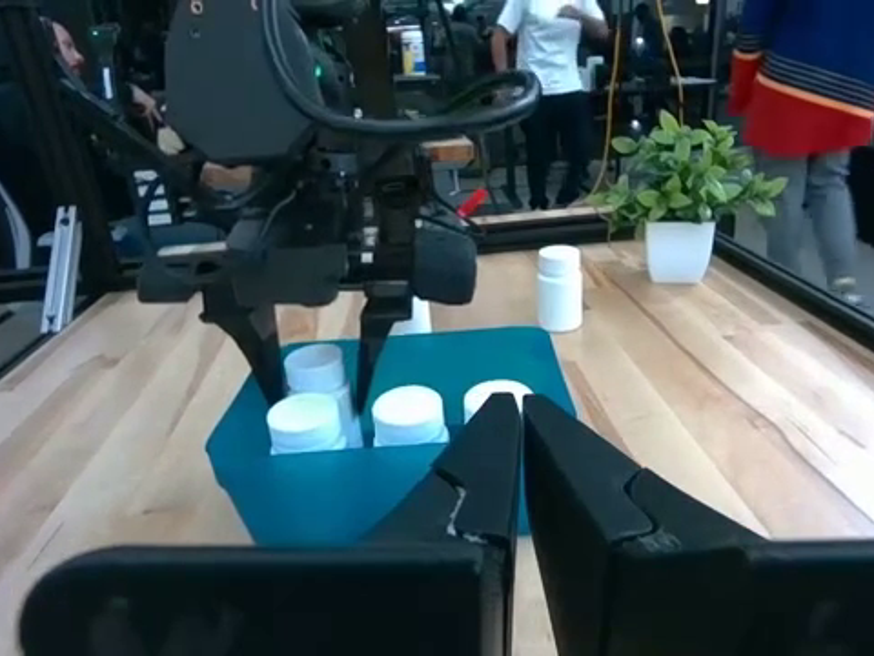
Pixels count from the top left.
[request] Any idea how wide the white pot at (678, 239) is? Roughly is fine.
[reply] 0.06m
[request] Which has more distance from the camera: the white pot at (678, 239) or the teal basket at (314, 498)?
[reply] the white pot
